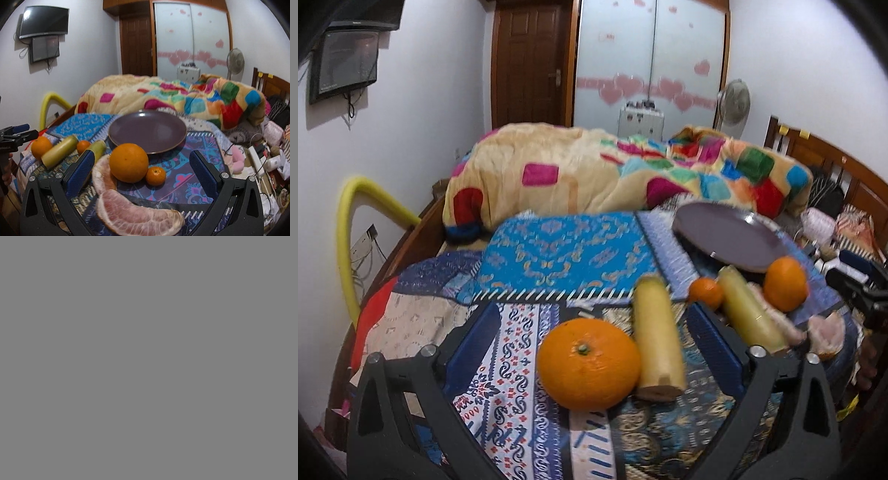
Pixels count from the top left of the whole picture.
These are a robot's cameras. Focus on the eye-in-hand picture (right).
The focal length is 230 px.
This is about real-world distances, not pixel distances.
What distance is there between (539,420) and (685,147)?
1262 millimetres

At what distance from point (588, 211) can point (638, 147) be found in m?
0.66

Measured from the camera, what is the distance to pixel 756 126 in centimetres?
139.7

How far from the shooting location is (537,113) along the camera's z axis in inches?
90.45

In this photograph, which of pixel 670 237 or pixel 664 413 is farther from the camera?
pixel 670 237

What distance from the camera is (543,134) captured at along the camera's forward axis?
73.3 centimetres

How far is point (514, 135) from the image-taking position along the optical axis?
655 millimetres

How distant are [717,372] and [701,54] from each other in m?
2.53

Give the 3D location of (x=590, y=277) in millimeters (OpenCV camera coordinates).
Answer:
(-2, 41, 247)

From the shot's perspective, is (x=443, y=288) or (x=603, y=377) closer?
(x=603, y=377)

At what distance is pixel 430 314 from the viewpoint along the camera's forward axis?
27.8cm

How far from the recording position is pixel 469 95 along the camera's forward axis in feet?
5.61

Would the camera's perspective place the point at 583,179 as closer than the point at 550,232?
No

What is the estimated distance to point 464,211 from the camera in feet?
1.80

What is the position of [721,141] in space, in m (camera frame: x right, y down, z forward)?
(0.567, -0.436, 0.827)

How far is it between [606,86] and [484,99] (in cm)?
146.2

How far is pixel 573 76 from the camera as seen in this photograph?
1.60 meters
